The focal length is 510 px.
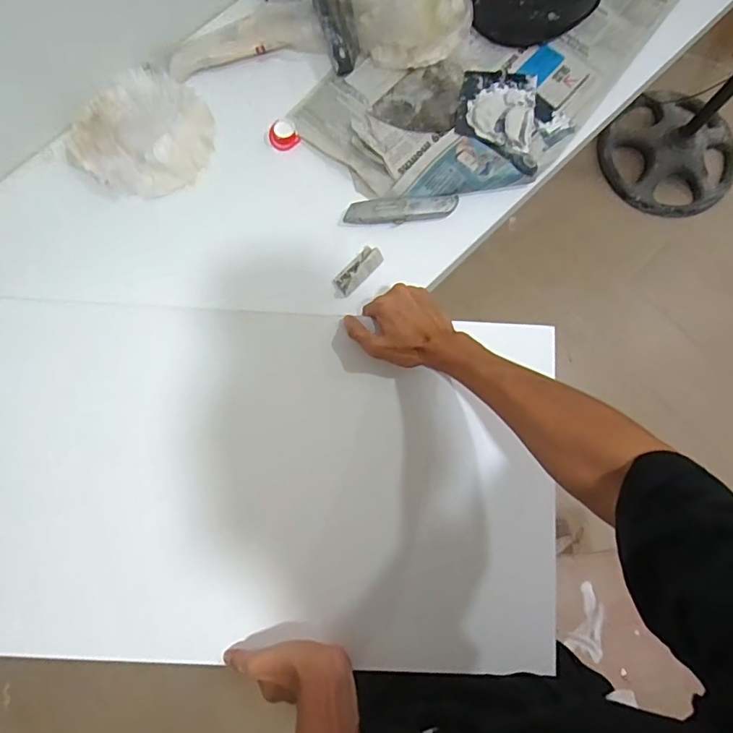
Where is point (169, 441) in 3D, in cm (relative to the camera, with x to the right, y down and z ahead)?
(-24.4, 9.3, 62.6)

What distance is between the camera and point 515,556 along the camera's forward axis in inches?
22.20

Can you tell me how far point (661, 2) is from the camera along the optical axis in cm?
72.8

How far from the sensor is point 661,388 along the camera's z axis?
4.704 ft

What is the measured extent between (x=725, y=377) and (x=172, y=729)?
1781mm

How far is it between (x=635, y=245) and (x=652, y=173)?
0.22 meters

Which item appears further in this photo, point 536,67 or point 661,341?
point 661,341

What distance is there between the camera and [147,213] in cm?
67.1

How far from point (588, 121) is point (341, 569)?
66.2 cm

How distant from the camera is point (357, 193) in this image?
67.1 cm

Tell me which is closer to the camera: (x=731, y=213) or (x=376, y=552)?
(x=376, y=552)

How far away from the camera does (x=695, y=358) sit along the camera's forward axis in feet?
4.72

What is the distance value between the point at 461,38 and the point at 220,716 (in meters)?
1.67

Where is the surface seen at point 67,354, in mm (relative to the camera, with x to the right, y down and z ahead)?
(-361, -14, 612)

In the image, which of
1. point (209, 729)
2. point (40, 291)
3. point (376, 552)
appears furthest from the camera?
point (209, 729)

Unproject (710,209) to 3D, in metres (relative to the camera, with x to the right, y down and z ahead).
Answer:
(0.991, -0.450, 1.457)

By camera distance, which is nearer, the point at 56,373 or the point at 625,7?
the point at 56,373

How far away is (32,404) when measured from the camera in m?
0.60

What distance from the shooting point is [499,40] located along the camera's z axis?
0.71 m

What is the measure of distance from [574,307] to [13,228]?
53.63 inches

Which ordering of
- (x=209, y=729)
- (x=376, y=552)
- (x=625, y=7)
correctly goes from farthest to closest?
(x=209, y=729) > (x=625, y=7) > (x=376, y=552)

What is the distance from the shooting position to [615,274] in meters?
1.50

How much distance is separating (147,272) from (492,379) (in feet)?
1.54
